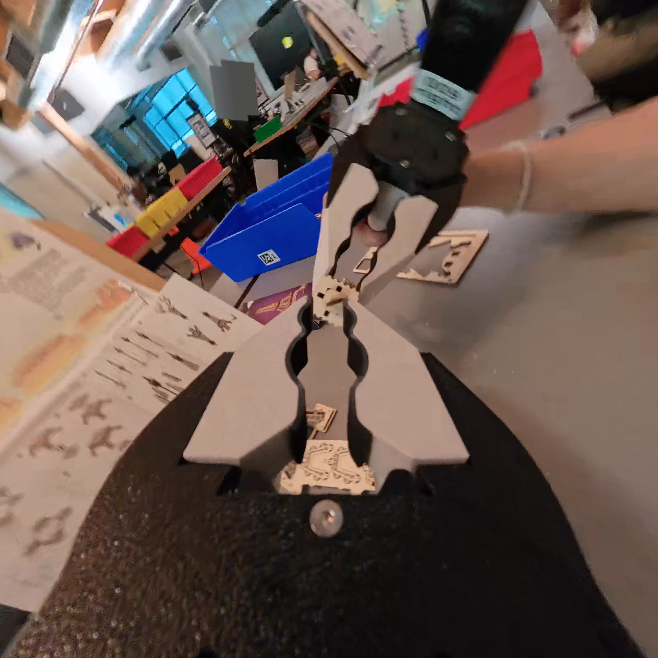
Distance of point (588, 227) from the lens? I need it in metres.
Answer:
0.276 metres
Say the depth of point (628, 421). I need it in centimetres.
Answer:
17.4 centimetres
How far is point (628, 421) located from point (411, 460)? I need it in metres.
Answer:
0.205 metres
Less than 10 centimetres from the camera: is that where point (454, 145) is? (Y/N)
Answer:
N
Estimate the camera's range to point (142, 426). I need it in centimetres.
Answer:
32.5 centimetres
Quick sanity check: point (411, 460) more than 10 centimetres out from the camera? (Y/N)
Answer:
N
